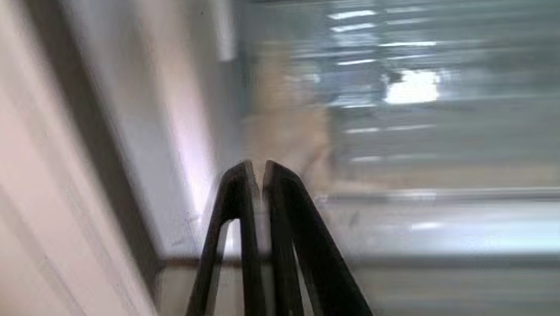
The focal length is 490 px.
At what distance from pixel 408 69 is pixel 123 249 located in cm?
23.3

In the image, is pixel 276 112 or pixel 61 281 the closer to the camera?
pixel 276 112

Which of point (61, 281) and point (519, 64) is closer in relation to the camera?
point (519, 64)

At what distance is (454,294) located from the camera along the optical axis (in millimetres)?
298

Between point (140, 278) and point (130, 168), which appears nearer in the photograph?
point (130, 168)

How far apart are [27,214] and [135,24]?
0.19 meters

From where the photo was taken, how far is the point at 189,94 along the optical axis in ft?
0.78

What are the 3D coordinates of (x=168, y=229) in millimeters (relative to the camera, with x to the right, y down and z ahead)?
(-71, 44, 304)

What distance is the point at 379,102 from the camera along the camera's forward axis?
9.91 inches

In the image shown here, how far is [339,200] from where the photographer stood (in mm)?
281

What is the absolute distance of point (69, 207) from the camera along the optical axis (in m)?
0.32

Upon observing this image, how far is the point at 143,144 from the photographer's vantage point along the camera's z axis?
10.02 inches

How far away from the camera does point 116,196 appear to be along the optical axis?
1.024 ft

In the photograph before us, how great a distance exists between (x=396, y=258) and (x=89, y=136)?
0.20m

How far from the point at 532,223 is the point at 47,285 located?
1.150ft

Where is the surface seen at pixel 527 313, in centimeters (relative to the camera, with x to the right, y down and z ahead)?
(14.1, 9.0, 29.8)

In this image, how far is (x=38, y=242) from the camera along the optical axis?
343mm

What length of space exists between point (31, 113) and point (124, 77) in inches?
2.97

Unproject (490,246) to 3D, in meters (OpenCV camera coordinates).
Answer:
(0.120, 0.051, 0.299)

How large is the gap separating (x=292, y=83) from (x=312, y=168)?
50mm

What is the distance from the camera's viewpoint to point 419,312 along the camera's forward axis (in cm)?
29.3
